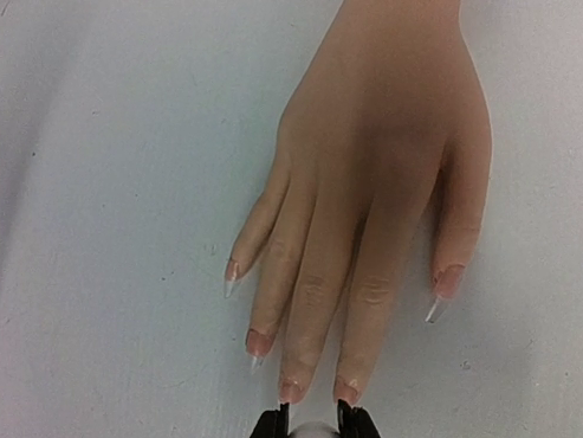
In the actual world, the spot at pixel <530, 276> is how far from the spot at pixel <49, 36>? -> approx. 384 mm
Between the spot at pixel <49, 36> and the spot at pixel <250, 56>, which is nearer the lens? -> the spot at pixel <250, 56>
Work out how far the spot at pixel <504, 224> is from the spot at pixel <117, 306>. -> approx. 189 mm
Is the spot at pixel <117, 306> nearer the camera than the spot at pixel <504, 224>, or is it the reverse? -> the spot at pixel <504, 224>
